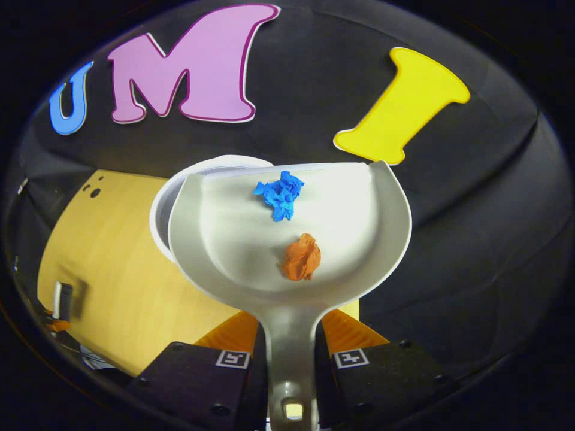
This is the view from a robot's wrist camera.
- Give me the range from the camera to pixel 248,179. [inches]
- 7.3 in
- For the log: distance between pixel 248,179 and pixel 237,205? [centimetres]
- 3.1 cm
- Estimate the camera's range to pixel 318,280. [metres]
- 0.144 m
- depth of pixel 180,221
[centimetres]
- 15.3 cm
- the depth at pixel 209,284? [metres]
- 0.126 m
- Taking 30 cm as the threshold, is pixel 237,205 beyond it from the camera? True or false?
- false
